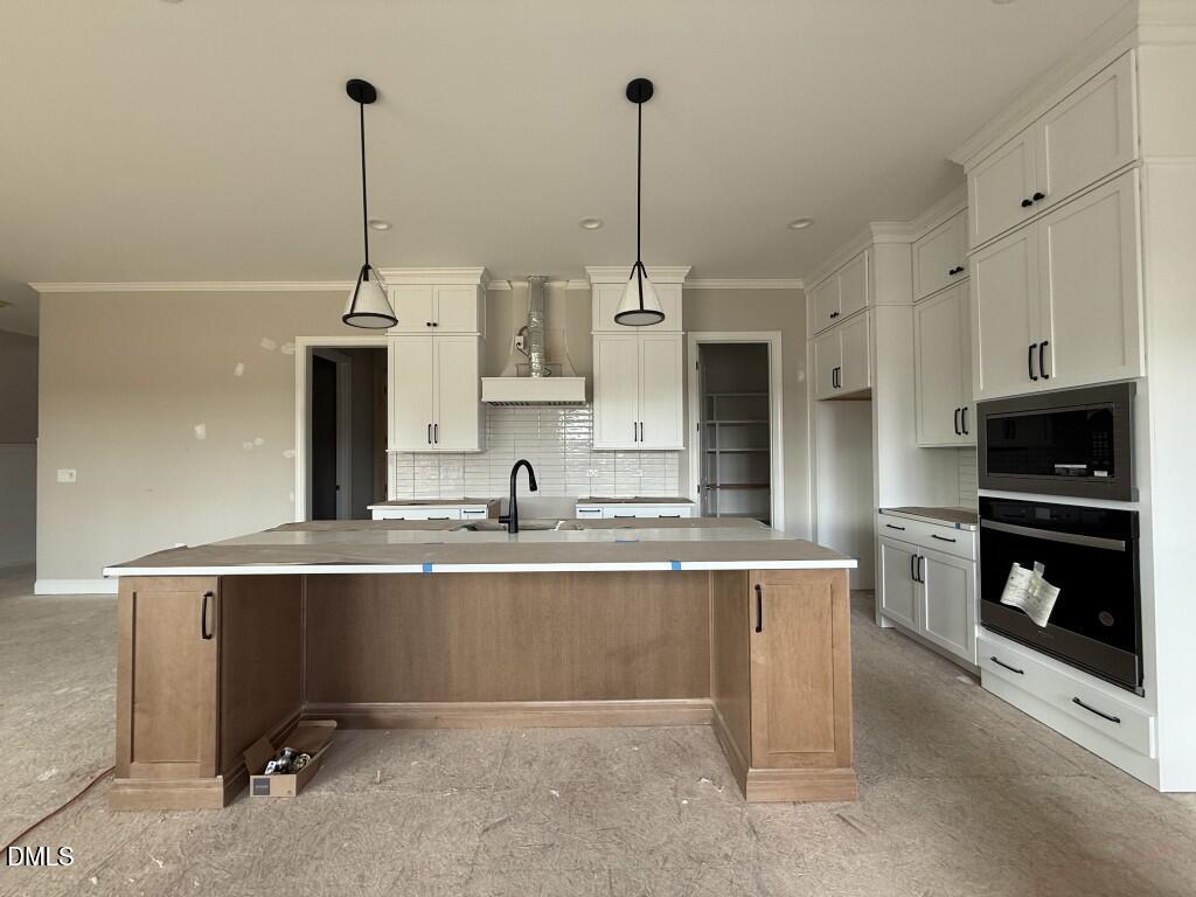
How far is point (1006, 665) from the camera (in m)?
2.479
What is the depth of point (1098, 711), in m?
2.036
